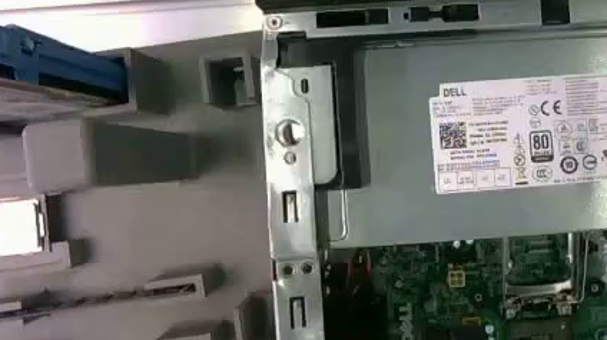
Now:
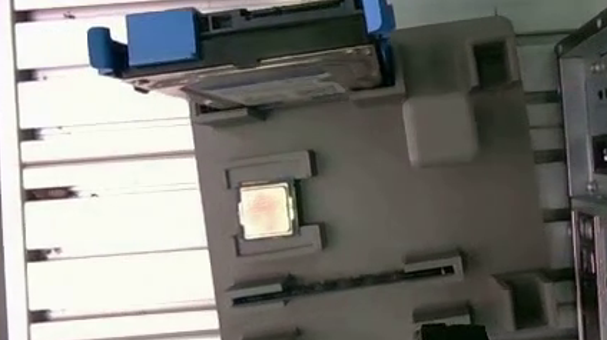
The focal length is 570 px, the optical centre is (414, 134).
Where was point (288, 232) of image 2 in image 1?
[37, 248]
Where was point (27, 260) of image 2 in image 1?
out of view
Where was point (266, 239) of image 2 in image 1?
[16, 256]
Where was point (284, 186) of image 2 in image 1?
[34, 203]
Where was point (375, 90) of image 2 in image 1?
[109, 108]
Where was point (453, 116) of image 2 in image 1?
[70, 141]
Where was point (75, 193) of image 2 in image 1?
out of view
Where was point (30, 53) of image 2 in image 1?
out of view
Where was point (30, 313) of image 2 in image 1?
out of view
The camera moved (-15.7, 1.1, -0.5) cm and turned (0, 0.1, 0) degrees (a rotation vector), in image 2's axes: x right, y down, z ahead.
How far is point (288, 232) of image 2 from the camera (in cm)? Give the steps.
In image 1: (37, 248)
Lens distortion: too large to triangulate
Depth by eye: about 35.4 cm
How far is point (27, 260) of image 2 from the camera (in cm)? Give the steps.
In image 1: out of view, so can't triangulate
Depth by eye: about 37.1 cm
